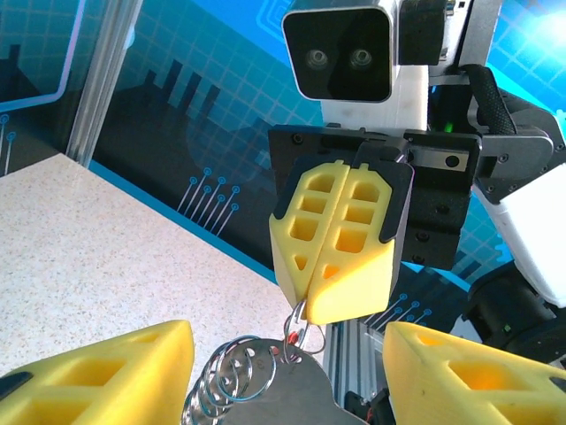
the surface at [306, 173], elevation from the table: 45 centimeters
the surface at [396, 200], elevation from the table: 47 centimeters
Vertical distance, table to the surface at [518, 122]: 52 centimeters
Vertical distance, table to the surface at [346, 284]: 44 centimeters
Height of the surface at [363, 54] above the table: 50 centimeters
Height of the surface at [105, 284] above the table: 0 centimeters
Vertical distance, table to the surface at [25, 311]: 0 centimeters
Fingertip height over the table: 44 centimeters
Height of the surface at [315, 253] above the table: 44 centimeters
